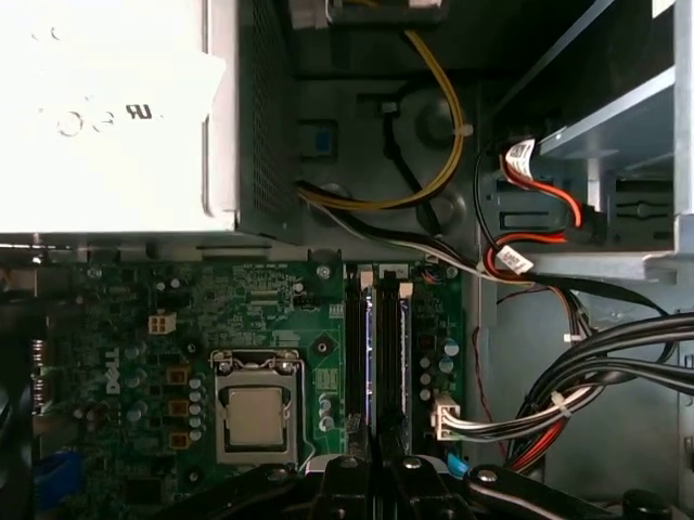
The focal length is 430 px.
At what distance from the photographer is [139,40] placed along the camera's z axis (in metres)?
0.103

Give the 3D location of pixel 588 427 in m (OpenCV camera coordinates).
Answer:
(0.153, 0.102, 0.268)

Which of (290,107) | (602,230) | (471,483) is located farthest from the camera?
(290,107)

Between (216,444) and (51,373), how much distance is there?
10.4 centimetres

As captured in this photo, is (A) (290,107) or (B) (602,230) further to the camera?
(A) (290,107)

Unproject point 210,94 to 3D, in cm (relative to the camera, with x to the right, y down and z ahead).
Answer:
(-3.2, -4.1, 10.3)

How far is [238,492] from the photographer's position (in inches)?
3.71

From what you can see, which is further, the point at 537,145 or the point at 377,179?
the point at 377,179

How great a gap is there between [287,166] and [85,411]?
0.186 meters

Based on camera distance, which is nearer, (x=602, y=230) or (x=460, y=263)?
(x=602, y=230)

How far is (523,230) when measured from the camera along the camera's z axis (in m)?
0.250

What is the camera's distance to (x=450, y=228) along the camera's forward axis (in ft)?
0.841

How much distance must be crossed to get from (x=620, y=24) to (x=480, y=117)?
12.0 centimetres

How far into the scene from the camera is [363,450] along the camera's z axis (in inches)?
4.71

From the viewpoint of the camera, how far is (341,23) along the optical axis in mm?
107

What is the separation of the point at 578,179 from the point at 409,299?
123 millimetres

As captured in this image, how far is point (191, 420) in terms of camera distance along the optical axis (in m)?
0.239

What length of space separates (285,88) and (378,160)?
0.078 metres

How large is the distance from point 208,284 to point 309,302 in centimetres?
5.9

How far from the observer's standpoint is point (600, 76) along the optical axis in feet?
0.467

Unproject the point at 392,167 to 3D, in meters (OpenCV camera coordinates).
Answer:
(0.028, -0.058, 0.256)

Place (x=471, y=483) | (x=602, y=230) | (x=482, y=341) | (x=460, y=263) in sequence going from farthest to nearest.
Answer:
(x=482, y=341) → (x=460, y=263) → (x=602, y=230) → (x=471, y=483)

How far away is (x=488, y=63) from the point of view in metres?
0.225
